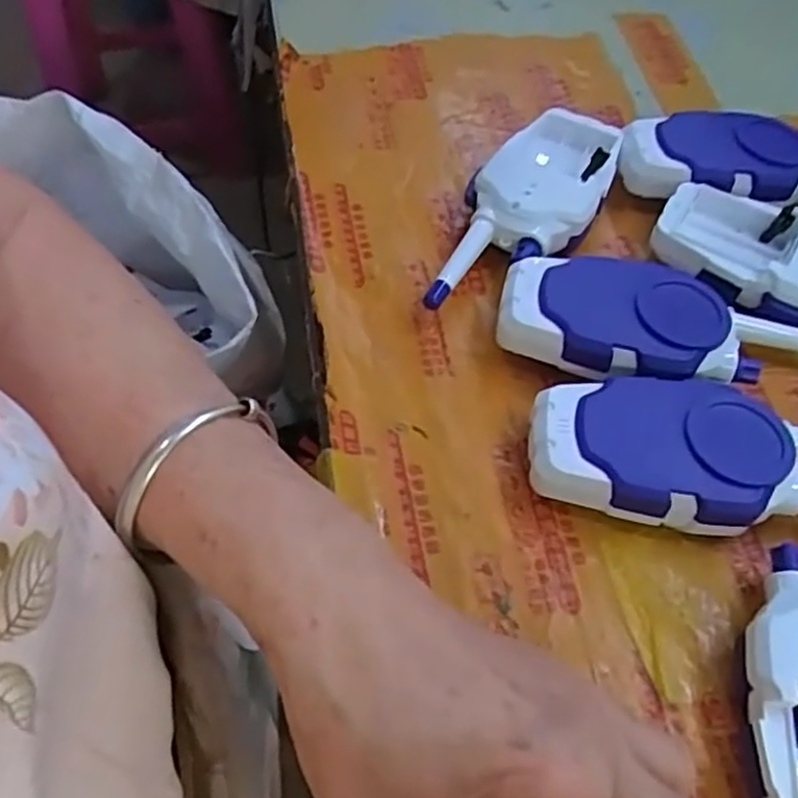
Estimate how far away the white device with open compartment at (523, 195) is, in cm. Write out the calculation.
Edges: (425, 305), (621, 130)
Actual span ≈ 14.4 cm
Apparent span = sqrt((621 - 425)^2 + (305 - 130)^2) = 263 px
Focal length ≈ 750 px
Distance from the camera = focal length * actual span / apparent span = 750 * 14.4 / 263 = 41.1 cm
